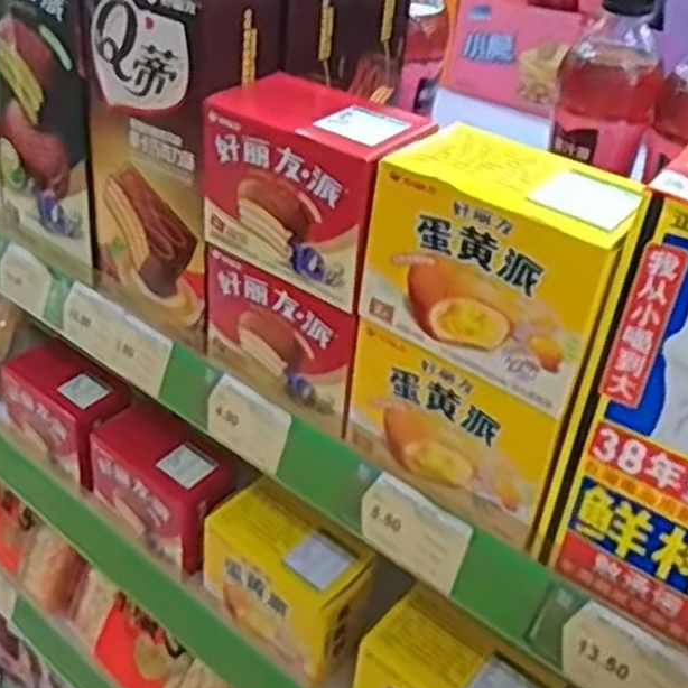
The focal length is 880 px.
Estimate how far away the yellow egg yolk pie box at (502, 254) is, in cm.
39.9
